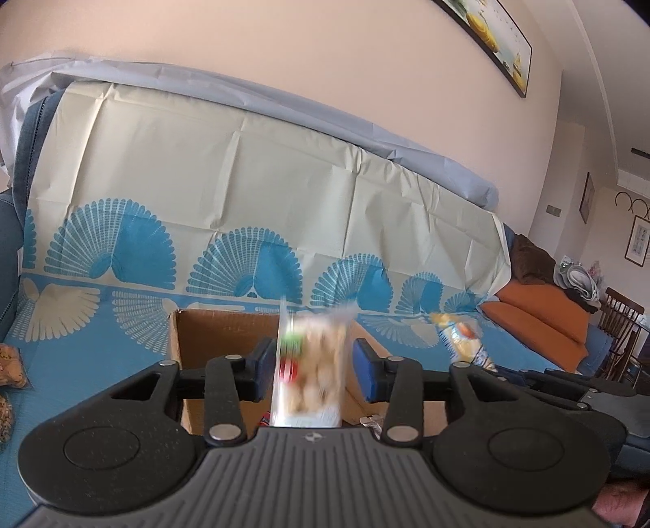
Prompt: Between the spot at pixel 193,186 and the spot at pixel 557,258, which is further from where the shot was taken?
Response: It would be the spot at pixel 557,258.

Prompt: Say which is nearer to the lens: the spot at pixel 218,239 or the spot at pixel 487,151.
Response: The spot at pixel 218,239 is the nearer one.

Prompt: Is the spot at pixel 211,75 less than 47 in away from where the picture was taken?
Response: yes

